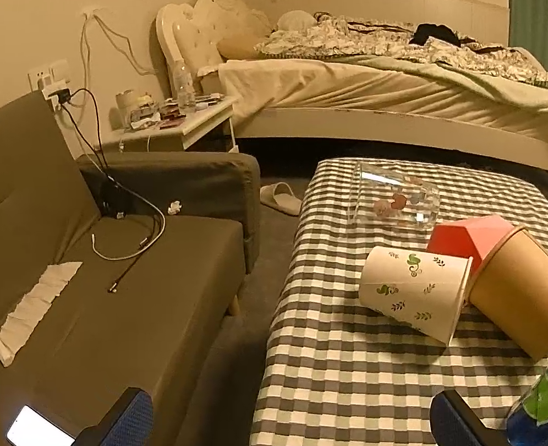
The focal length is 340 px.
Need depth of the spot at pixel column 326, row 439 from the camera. approx. 0.186 m
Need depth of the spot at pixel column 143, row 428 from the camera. approx. 0.089 m
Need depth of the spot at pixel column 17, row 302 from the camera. approx. 0.638 m
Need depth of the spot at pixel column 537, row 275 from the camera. approx. 0.199 m
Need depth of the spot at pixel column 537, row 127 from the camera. approx. 1.132 m
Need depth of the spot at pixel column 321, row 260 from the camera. approx. 0.340 m
